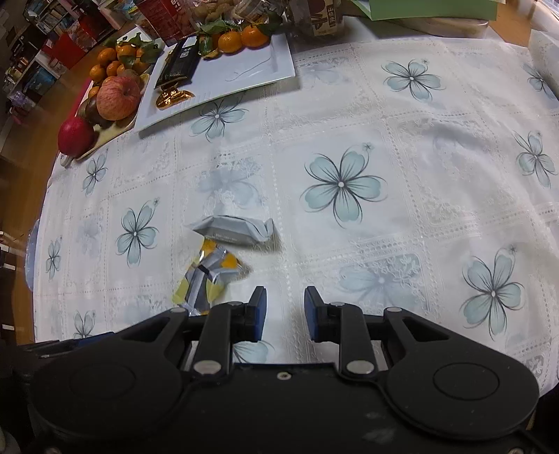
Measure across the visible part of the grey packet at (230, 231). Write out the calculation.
Actual span: about 2.5 cm
Opposite edges: (230, 243), (232, 215)
Span in pixels = sqrt((232 - 230)^2 + (243 - 215)^2) = 28 px
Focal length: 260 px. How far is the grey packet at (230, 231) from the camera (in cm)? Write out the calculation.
Distance = focal length * actual span / span in pixels = 260 * 2.5 / 28 = 23.2 cm
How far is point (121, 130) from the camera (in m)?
0.352
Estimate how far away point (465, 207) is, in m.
0.207
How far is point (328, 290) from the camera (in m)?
0.222
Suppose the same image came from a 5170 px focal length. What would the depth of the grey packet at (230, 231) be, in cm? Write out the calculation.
Distance = focal length * actual span / span in pixels = 5170 * 2.5 / 28 = 461.6 cm
